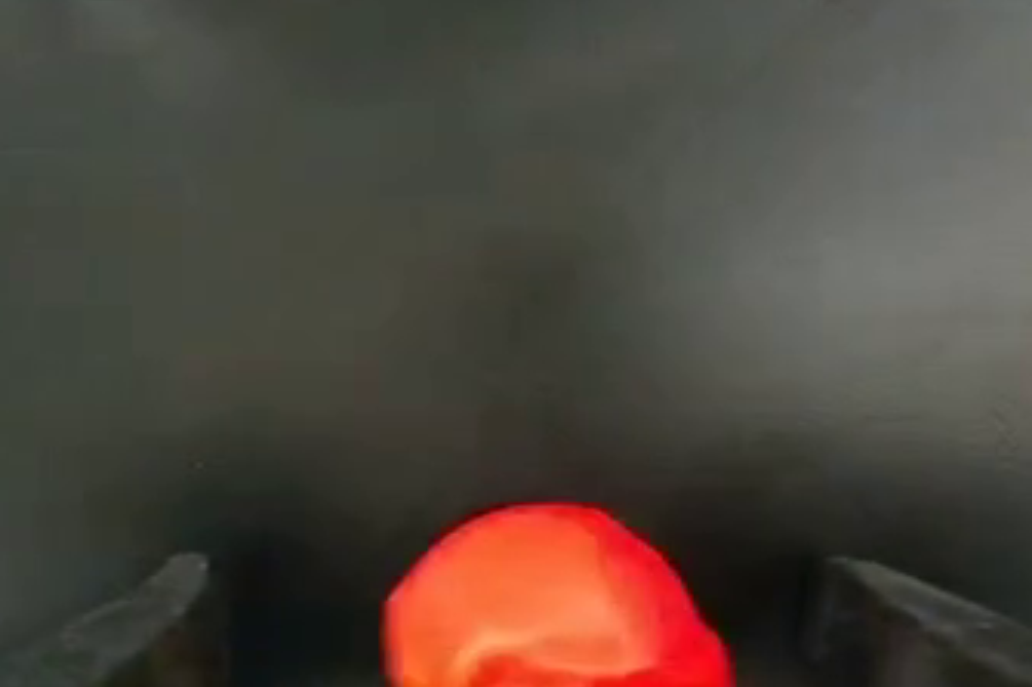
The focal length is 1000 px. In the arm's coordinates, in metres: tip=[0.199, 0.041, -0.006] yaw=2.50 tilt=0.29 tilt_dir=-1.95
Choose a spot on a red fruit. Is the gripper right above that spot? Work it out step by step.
Red fruit: pixel (562, 679)
Where the gripper would land: (529, 599)
Offset right in the picture: about 0.003 m
Offset up in the picture: about 0.000 m
Picture right, in the arm's axes = (cos(yaw), sin(yaw)) = (cos(2.50), sin(2.50)) = (-0.801, 0.598)
Picture up, in the arm's axes = (-sin(yaw), cos(yaw)) = (-0.598, -0.801)
Move = offset right * picture right + offset up * picture up = 0.003 * (-0.801, 0.598) + 0.000 * (-0.598, -0.801) = (-0.002, 0.002) m
Goal = tip + move = (0.199, 0.041) + (-0.002, 0.002) = (0.197, 0.043) m
Distance to move = sqrt((-0.002)^2 + 0.002^2) = 0.003 m
Lined up (within 0.02 m)? 0.003 < 0.02, so yes
